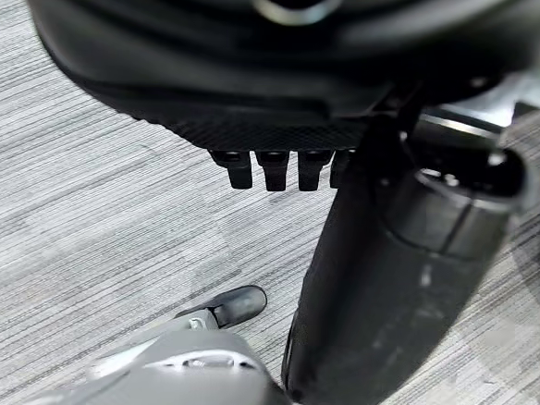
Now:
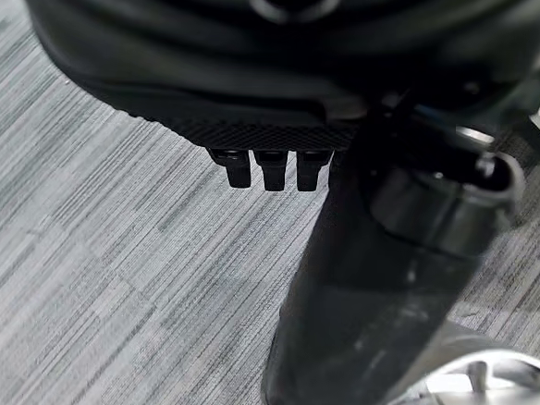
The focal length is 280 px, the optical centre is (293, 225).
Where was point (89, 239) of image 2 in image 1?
[203, 182]
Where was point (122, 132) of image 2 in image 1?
hidden
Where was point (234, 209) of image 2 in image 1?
hidden
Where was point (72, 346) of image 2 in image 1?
[150, 276]
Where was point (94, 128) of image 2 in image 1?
hidden
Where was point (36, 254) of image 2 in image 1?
[146, 174]
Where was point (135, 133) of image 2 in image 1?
hidden
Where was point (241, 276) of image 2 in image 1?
hidden
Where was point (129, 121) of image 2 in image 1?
hidden
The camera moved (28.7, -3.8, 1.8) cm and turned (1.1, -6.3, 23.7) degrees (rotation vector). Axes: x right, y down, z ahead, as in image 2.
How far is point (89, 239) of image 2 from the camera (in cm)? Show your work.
Match in image 1: (203, 182)
Lens distortion: small
Without the rotation = (203, 182) rotated by (-1.1, 6.3, -23.7) degrees = (227, 221)
Disparity in x = 227 − 89 = 138 px
Pixels from centre = 227 − 293 = -66 px
Depth = (focal length × move right − pixels from centre × move ahead) / disparity = (280 × 28.7 − (-66) × 1.8) / 138 = (8036 − (-118.8)) / 138 = 8154.8 / 138 = 59.1 cm
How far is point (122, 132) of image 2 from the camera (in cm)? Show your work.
Match in image 1: hidden, so can't triangulate
Depth ≈ 62.4 cm
